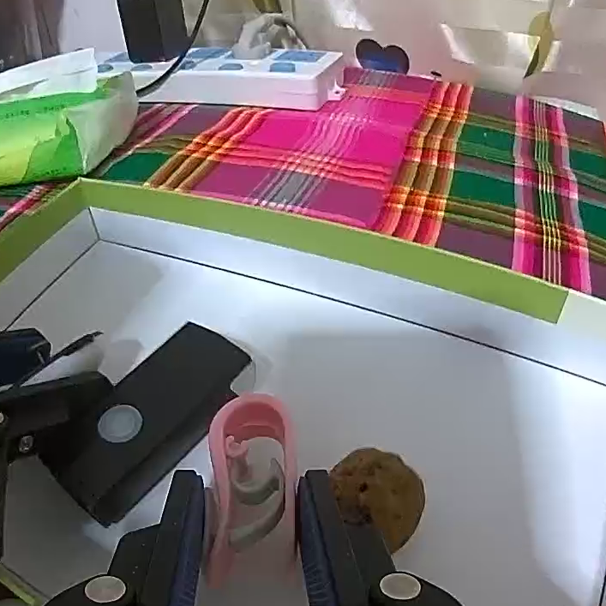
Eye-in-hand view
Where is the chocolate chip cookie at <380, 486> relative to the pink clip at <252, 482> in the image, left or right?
right
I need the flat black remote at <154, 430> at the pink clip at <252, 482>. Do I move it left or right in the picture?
right
